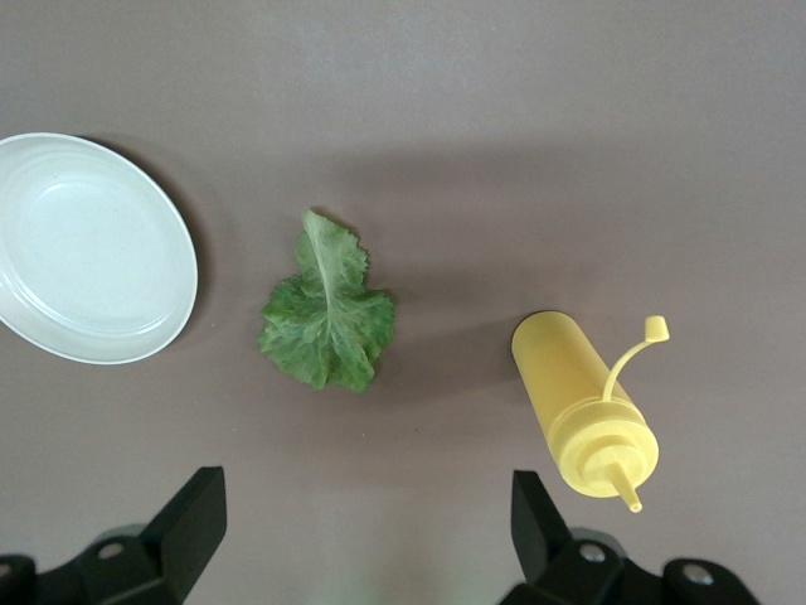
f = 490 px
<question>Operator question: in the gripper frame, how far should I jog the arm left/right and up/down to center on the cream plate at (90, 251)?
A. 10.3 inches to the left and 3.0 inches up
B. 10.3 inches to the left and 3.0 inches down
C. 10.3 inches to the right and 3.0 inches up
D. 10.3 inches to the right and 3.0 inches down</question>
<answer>A</answer>
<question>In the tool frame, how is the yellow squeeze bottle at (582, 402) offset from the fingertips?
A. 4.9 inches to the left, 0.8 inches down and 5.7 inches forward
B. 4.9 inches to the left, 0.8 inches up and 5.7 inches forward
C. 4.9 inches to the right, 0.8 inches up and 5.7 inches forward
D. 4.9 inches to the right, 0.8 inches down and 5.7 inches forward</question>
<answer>D</answer>
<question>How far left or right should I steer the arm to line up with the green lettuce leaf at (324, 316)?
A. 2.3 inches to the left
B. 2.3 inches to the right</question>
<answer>A</answer>
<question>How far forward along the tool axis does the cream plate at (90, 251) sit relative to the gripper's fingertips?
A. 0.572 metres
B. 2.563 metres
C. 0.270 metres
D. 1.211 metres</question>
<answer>C</answer>
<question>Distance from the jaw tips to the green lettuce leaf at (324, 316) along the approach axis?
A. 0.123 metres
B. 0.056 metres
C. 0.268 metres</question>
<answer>C</answer>
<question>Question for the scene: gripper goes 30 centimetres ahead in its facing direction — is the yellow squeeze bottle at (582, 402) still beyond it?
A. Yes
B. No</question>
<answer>B</answer>
